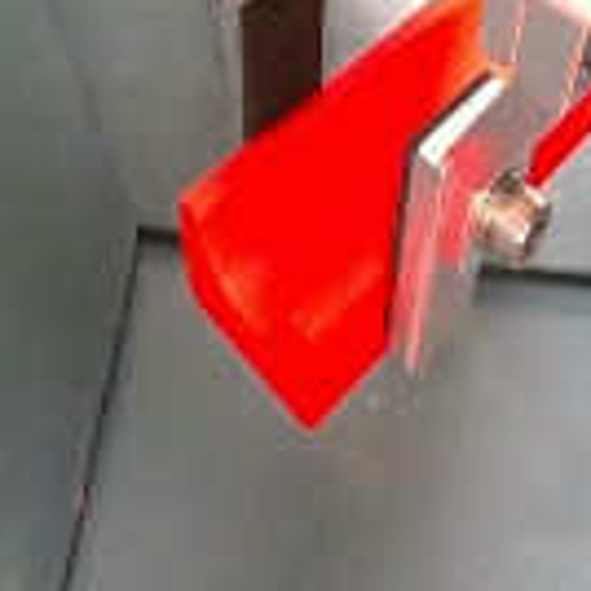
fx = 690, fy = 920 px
[request] Tell me which of the surface at (350, 324) and the surface at (394, 487) is more distant from the lens.
[reply] the surface at (394, 487)
[request] Under 20 cm from the camera, the surface at (456, 443)? (Y/N)
[reply] N
[request] How far off is the surface at (200, 425) from the surface at (456, 443)?
[reply] 10.6 cm
[request] What's the z-distance of the surface at (174, 571) from the camera?
[reply] 25.1 cm
[request] the surface at (465, 579) further than 50 cm from cam
(Y/N)
[reply] N
[request] Estimate how far from the lens the surface at (200, 425) is.
[reply] 28.2 cm
